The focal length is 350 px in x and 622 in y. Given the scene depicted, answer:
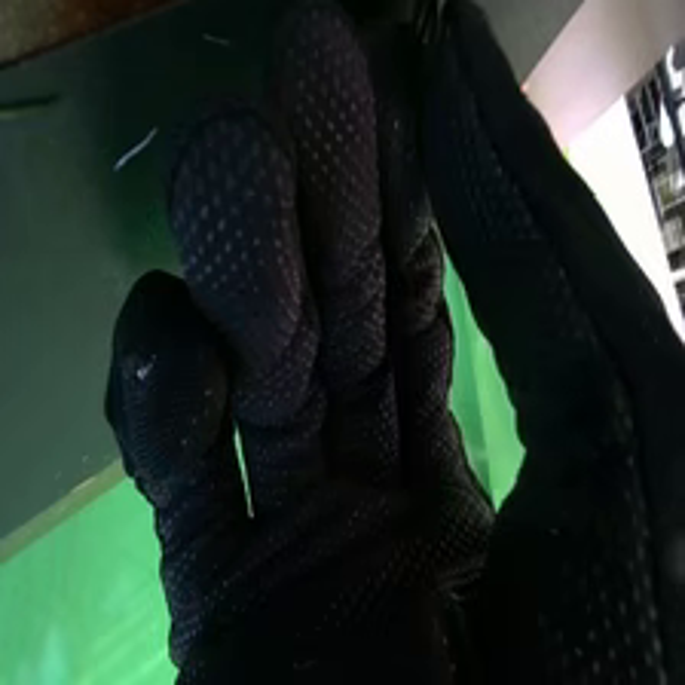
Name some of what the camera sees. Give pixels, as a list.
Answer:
- mat (68, 292)

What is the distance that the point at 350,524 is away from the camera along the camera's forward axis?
0.258ft

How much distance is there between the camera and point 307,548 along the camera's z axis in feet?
0.254

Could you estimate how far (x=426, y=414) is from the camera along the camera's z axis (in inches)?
3.85

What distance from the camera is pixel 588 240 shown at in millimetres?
61
